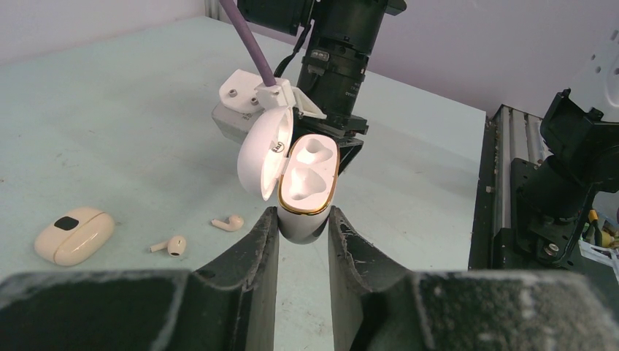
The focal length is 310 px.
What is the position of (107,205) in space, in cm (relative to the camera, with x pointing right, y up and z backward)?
(-20.5, -3.0, -31.2)

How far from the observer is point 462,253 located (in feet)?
1.106

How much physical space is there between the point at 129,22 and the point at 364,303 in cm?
76.9

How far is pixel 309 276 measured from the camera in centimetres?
29.0

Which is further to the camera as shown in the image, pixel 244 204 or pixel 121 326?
pixel 244 204

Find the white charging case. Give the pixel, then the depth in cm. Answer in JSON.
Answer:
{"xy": [306, 183], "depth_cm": 13.1}

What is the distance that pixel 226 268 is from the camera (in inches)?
3.08

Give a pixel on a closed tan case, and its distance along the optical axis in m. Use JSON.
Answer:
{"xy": [74, 234], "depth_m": 0.257}

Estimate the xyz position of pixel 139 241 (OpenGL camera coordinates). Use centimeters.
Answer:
(-16.0, -6.0, -28.8)

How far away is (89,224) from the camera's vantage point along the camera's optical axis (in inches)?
10.49

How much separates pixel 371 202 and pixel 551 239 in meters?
0.204

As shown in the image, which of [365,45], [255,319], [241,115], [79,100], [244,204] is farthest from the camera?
[79,100]

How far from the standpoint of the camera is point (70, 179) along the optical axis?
331 mm

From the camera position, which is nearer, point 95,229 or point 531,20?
point 95,229

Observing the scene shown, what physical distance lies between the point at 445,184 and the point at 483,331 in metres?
0.425

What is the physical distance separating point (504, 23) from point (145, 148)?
63.9cm

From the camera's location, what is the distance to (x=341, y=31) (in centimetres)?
25.5

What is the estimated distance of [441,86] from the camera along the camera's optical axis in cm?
67.5

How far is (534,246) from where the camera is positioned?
342 millimetres
